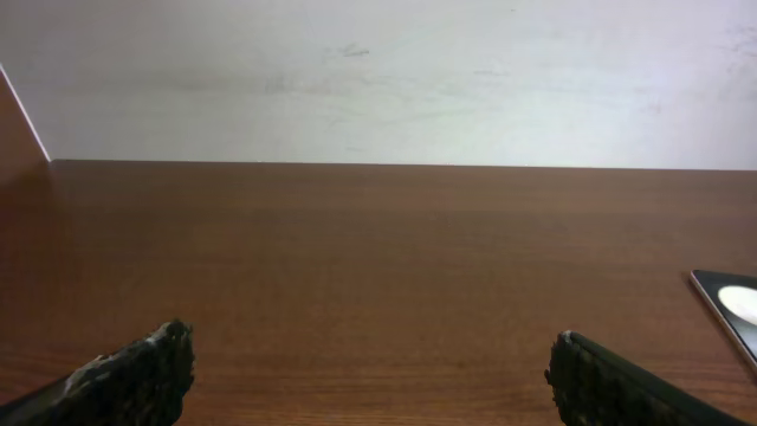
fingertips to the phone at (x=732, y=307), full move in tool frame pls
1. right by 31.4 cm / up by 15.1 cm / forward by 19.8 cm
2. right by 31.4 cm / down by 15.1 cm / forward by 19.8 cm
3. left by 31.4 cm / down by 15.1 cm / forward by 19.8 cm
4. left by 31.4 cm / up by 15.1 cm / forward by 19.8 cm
2.
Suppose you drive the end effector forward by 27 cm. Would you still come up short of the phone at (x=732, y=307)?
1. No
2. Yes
1.
